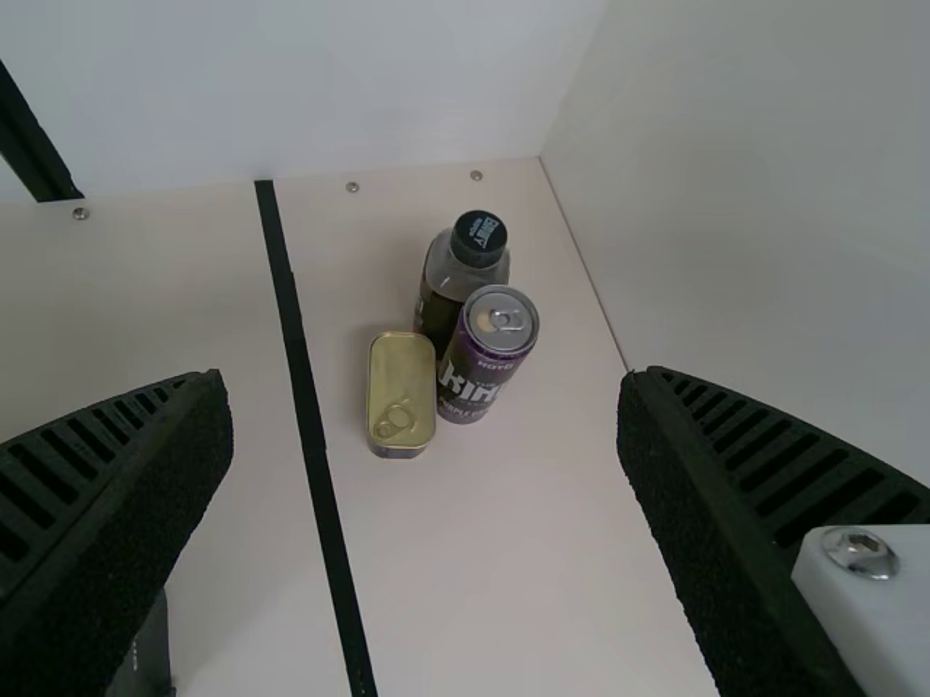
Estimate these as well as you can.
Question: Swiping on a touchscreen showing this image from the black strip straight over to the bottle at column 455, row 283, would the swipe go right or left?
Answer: right

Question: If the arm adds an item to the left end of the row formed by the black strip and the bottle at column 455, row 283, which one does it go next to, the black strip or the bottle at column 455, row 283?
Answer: the black strip

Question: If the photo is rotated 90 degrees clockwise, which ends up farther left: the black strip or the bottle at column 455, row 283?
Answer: the black strip

